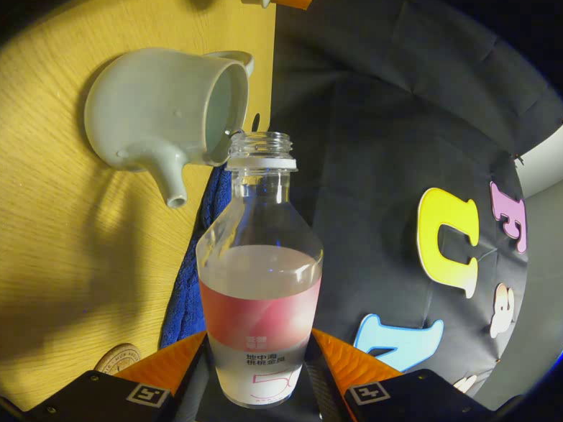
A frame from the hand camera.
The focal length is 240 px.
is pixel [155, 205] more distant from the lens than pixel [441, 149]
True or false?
False
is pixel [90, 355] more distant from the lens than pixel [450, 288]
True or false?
False
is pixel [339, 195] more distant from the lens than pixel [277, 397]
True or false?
True
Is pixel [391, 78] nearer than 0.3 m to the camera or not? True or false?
False
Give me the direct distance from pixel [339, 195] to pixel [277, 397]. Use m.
0.505 m
